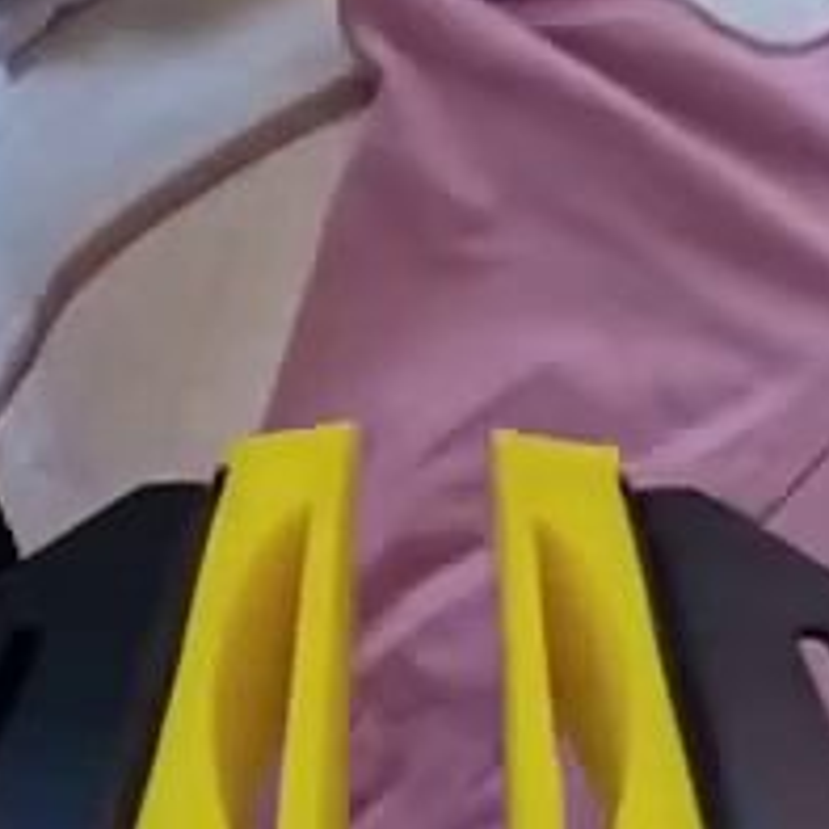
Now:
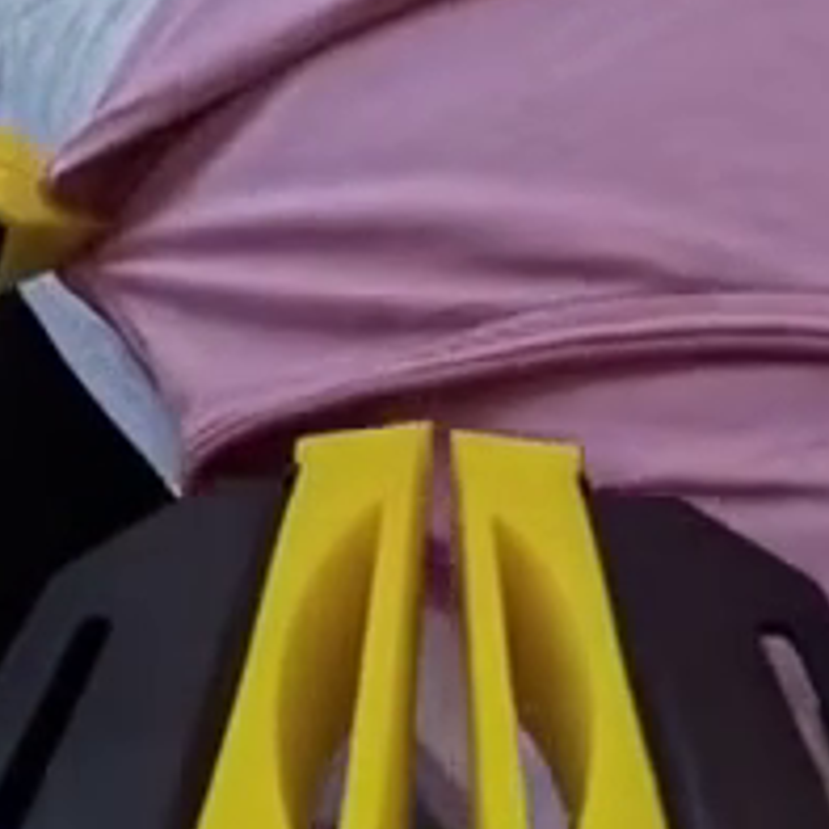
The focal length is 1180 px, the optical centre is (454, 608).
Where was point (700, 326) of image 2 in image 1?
out of view
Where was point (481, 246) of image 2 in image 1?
out of view
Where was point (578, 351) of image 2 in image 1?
out of view
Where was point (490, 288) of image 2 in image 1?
out of view
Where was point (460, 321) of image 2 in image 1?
out of view
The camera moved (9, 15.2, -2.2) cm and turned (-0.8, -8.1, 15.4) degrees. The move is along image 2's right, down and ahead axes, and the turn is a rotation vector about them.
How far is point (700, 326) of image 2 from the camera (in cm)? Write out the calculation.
Match in image 1: out of view, so can't triangulate
Depth: about 18.5 cm
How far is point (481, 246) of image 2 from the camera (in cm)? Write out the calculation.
Match in image 1: out of view, so can't triangulate
Depth: about 20.7 cm
